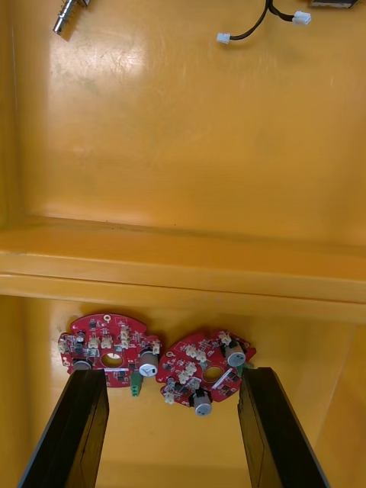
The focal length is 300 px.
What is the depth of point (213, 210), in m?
0.239
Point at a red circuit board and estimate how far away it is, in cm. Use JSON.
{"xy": [118, 346], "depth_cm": 25.9}
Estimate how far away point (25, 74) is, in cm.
20.8
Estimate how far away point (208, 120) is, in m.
0.219
